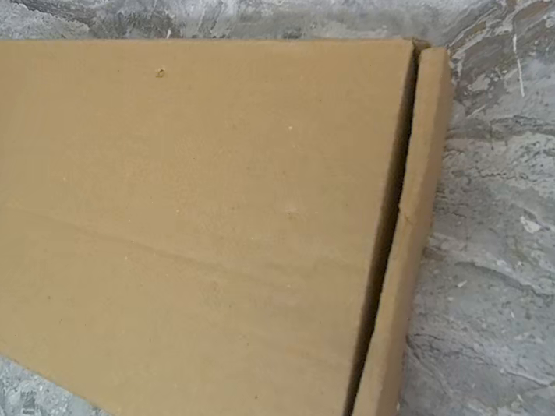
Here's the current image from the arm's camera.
Input: Tell me the distance from the viewpoint to the spot at pixel [369, 200]. Roughly is fine.
Output: approx. 8 in
Input: Please report the distance between the lens and the spot at pixel [7, 393]. Roughly is fine.
Output: approx. 12 in
Input: Can you measure the spot at pixel [369, 200] to the spot at pixel [1, 118]? Roughly is fine.
Output: approx. 9 in
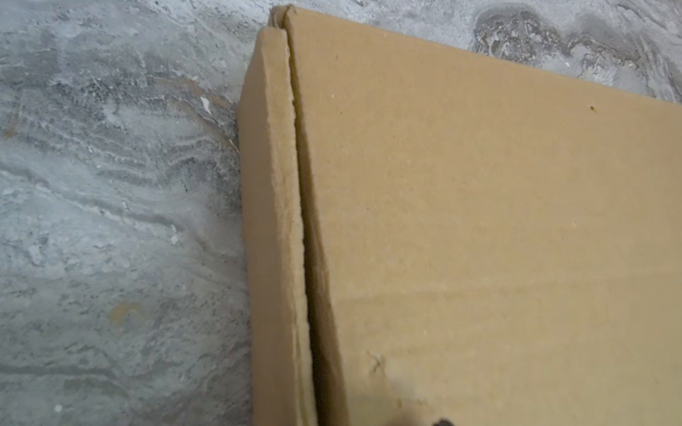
Input: Tell me the distance from the viewpoint to the spot at pixel [289, 255]. Roughly is fine.
Output: approx. 4 in
Input: Please report the distance between the lens and the spot at pixel [153, 238]. Roughly is fine.
Output: approx. 6 in
Input: Can you measure the spot at pixel [573, 182] to the spot at pixel [547, 411]? Roughly is fine.
Output: approx. 3 in
